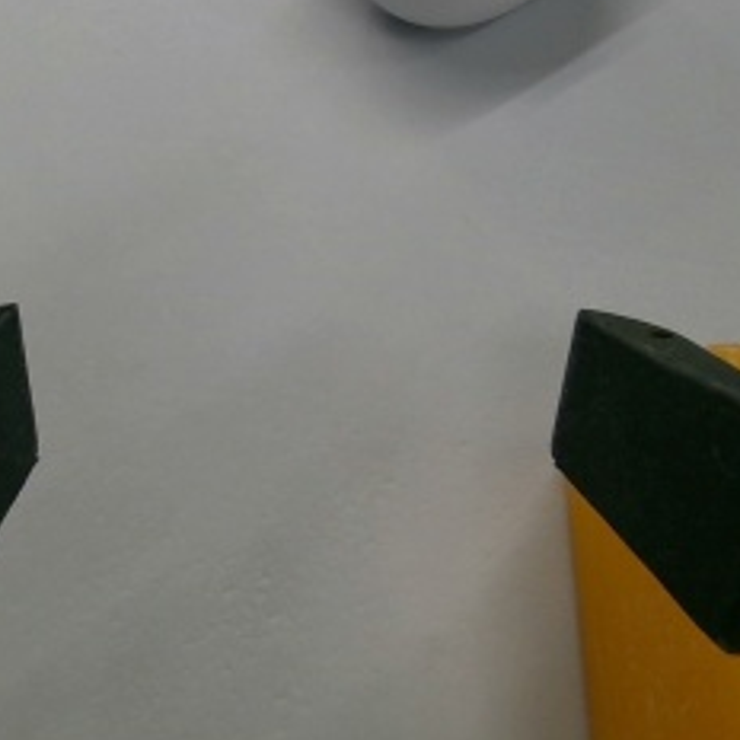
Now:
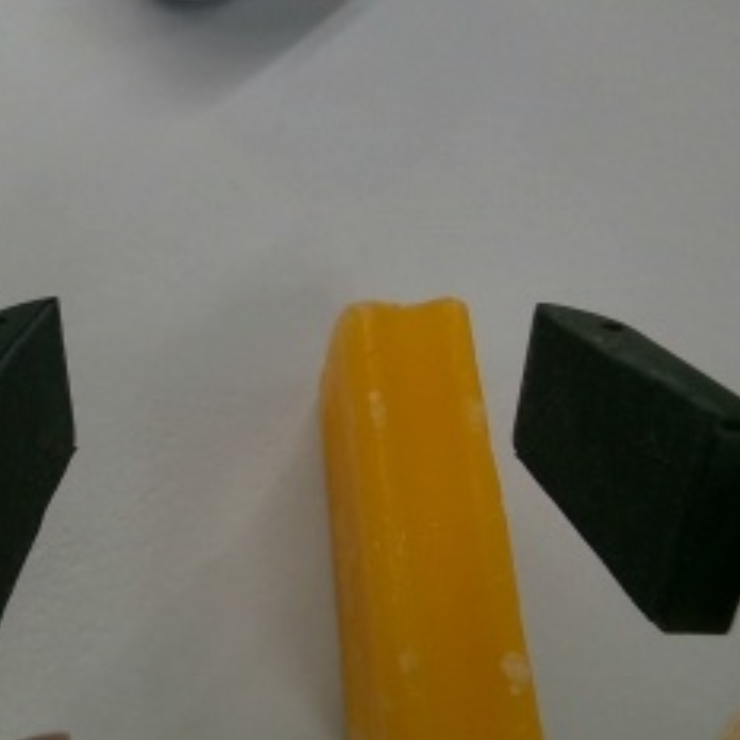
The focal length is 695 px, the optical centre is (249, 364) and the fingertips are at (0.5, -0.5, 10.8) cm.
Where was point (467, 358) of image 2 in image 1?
out of view
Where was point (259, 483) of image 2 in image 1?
[492, 551]
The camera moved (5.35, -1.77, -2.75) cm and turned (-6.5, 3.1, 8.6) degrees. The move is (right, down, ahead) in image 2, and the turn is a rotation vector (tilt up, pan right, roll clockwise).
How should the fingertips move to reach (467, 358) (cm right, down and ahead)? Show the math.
Match in image 1: out of view, so can't triangulate
Depth by eye ~ 15.3 cm
Right of the camera = (x - centre x) * depth / focal length = (467 - 249) * 15.3 / 695 = 4.8 cm
Down from the camera = (y - centre y) * depth / focal length = (358 - 364) * 15.3 / 695 = -0.1 cm
From the fingertips = (right, down, depth) - fingertips = (4.8, -0.1, 15.3) - (0.5, -0.5, 10.8) = (4.3, 0.4, 4.5) cm
Is that point where the fingertips would close? no
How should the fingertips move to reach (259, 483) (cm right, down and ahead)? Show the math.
Match in image 1: (492, 551)
Lens distortion: small
With the camera's turn undone = (492, 551) rotated by (6.5, -3.1, -8.6) degrees = (464, 432)
Parallax in x = 464 - 259 = 205 px
Pixels from centre = 464 - 249 = 215 px
Depth = (focal length * move right - pixels from centre * move ahead) / parallax = (695 * 5.35 - 215 * (-2.75)) / 205 = (3718.25 - (-591.25)) / 205 = 4309.5 / 205 = 21.0 cm
Right of the camera = (x - centre x) * depth / focal length = (259 - 249) * 21.0 / 695 = 0.3 cm
Down from the camera = (y - centre y) * depth / focal length = (483 - 364) * 21.0 / 695 = 3.6 cm
From the fingertips = (right, down, depth) - fingertips = (0.3, 3.6, 21.0) - (0.5, -0.5, 10.8) = (-0.2, 4.1, 10.2) cm
Is that point where the fingertips would close? no
